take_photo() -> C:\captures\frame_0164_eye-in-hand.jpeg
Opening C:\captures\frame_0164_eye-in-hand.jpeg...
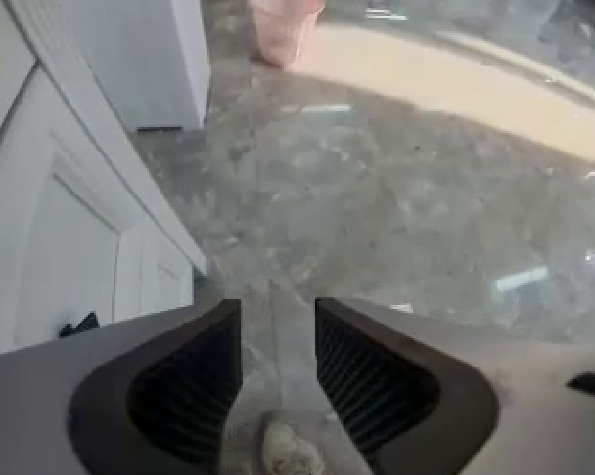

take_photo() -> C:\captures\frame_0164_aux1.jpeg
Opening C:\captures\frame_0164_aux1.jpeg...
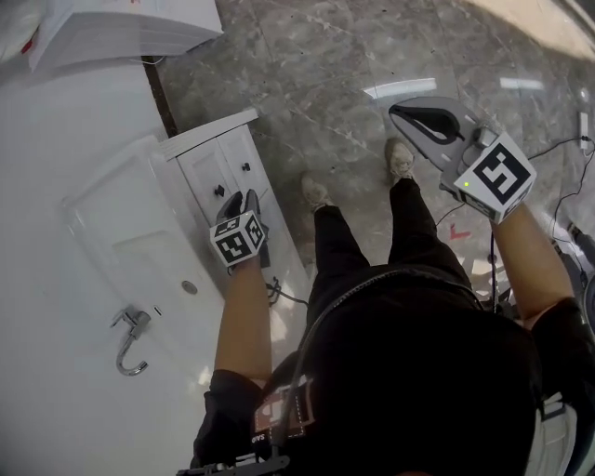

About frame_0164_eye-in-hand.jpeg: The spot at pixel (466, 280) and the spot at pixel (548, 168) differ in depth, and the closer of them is the spot at pixel (466, 280).
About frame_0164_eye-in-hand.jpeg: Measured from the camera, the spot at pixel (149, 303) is 34.3 cm away.
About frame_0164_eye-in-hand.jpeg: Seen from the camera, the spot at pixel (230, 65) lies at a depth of 99.7 cm.
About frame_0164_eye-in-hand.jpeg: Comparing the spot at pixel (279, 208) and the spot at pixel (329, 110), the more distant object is the spot at pixel (329, 110).
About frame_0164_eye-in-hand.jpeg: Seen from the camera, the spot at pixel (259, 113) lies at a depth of 93.0 cm.
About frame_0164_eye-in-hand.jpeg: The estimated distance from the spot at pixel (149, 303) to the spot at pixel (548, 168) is 141.2 cm.
